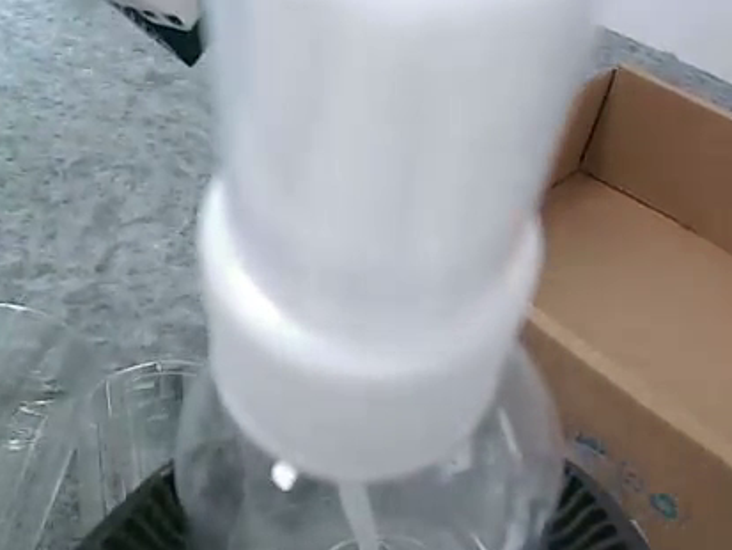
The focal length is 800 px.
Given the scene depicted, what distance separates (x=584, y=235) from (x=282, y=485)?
0.246 metres

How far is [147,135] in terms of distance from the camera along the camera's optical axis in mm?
338

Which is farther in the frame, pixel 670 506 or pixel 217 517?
pixel 670 506

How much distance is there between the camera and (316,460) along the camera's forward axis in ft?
0.269

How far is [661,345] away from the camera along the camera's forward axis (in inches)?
10.83

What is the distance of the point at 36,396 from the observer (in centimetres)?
23.6

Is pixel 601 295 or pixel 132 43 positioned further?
pixel 132 43

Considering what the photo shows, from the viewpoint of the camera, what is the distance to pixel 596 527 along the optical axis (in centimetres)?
10.0

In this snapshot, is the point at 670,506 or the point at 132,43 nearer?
the point at 670,506

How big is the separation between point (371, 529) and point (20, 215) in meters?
0.242

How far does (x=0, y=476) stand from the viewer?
216 millimetres

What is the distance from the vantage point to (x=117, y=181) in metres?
0.313

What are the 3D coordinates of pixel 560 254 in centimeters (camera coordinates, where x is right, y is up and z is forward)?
(7.4, 0.8, 30.3)

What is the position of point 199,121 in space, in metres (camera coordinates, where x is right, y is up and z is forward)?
(-0.072, 0.066, 0.350)

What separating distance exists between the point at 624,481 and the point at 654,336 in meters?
0.083

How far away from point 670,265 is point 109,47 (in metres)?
0.271

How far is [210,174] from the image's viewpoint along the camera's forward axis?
32.2cm

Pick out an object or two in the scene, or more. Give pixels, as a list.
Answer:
- clear bottle (364, 527)
